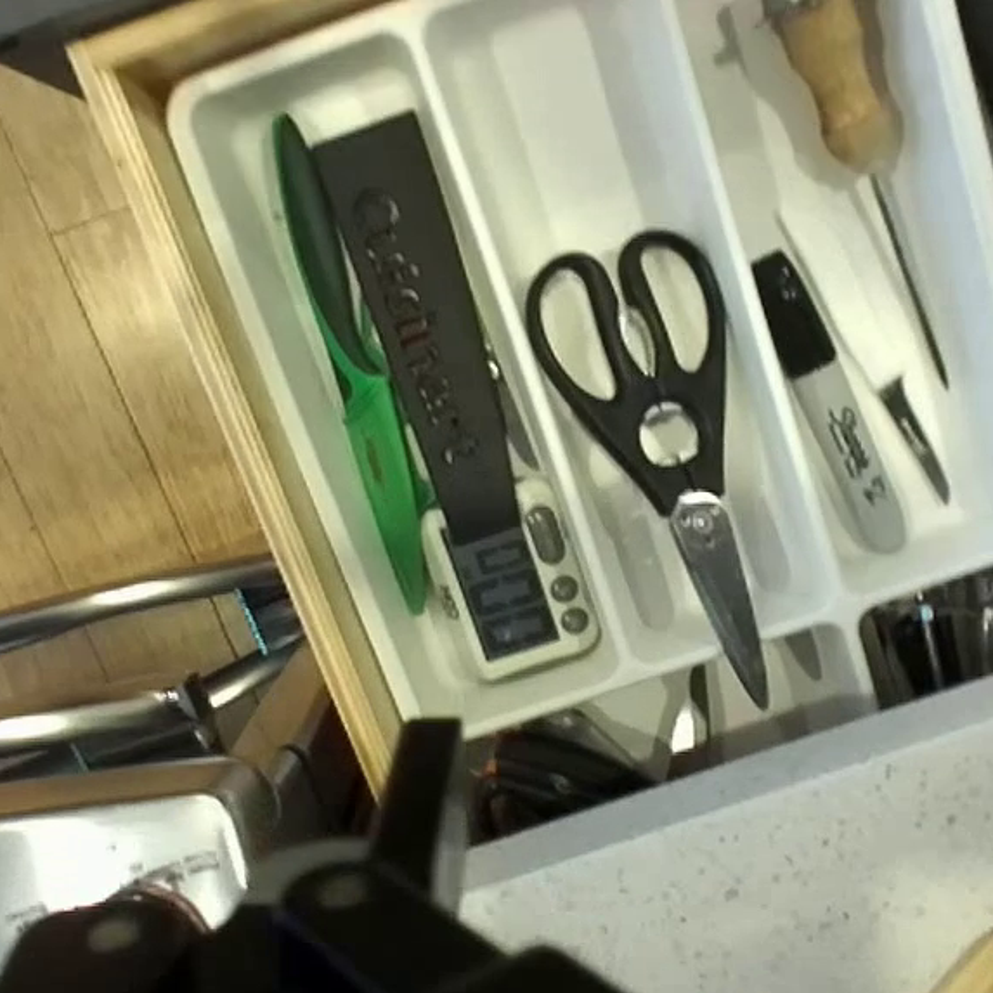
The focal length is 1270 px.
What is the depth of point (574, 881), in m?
0.435
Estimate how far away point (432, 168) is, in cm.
50.9
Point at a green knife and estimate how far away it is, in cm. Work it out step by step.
Position in the image: (399, 496)
Endpoints: (276, 120), (427, 585)
Apparent span = √((427 − 276)² + (585 − 120)²) = 489 px
Physical span ≈ 19.6 cm
Distance = focal length × physical span ÷ apparent span = 1270 × 19.6 ÷ 489 = 50.9 cm
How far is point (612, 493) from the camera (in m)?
0.538
